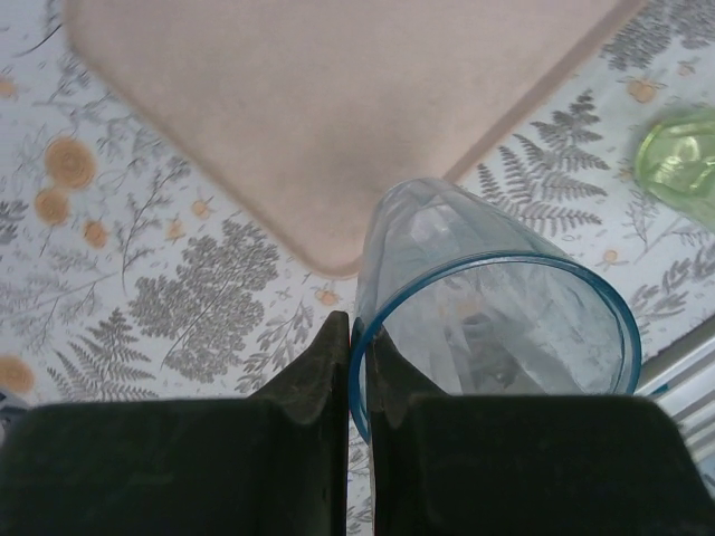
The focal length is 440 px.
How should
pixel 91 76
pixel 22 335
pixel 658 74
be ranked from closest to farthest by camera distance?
1. pixel 658 74
2. pixel 91 76
3. pixel 22 335

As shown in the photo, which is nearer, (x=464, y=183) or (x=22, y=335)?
(x=464, y=183)

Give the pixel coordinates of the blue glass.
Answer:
[492, 336]

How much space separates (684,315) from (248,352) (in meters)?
0.340

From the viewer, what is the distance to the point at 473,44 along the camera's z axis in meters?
0.275

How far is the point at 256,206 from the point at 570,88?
0.746 ft

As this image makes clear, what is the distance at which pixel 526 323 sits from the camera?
15.6cm

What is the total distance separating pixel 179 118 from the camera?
308mm

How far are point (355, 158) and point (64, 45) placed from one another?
8.60 inches

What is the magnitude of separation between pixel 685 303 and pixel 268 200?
31.6cm

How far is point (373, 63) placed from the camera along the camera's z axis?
28.4 centimetres

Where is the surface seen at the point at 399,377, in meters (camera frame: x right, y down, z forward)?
(0.009, 0.022, 0.090)

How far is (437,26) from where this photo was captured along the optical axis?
0.898 ft

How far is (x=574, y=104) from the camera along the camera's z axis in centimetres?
28.3

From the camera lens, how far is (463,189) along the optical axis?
0.307 metres

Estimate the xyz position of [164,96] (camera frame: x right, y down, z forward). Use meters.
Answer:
(-0.132, -0.121, 0.304)

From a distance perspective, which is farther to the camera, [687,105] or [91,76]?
[91,76]

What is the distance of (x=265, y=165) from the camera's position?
313mm
